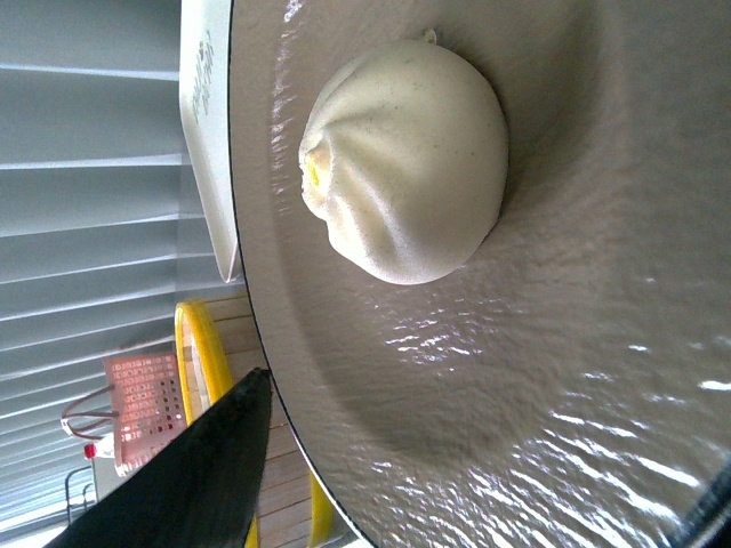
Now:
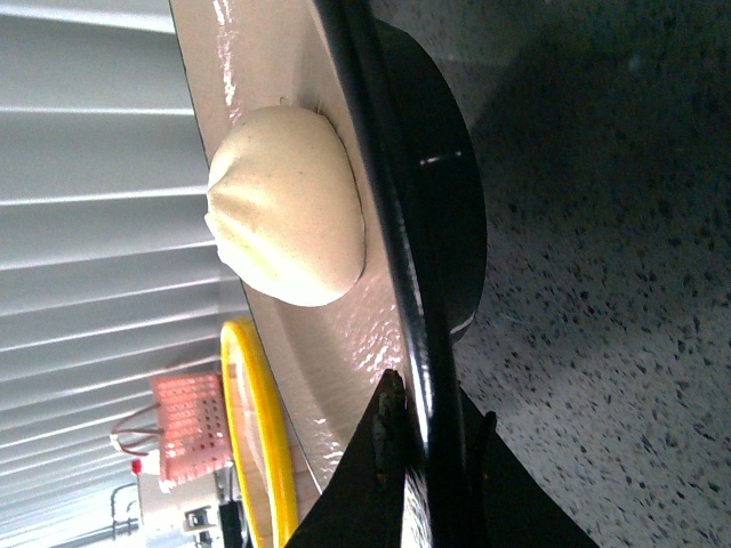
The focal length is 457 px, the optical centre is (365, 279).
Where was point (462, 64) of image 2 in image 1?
hidden
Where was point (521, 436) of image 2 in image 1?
hidden
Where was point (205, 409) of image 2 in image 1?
[162, 390]
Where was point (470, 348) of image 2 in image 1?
hidden
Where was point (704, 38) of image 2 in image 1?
out of view
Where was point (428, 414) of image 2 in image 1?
moved
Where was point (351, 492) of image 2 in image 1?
on the gripper
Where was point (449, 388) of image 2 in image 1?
on the gripper
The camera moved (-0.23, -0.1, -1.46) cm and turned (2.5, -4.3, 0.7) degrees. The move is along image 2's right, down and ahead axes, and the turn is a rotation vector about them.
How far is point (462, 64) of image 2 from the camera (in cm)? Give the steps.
In image 1: hidden, so can't triangulate
Depth by eye ≈ 17.0 cm
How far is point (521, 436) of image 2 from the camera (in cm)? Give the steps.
In image 1: hidden, so can't triangulate
Depth by eye ≈ 17.0 cm
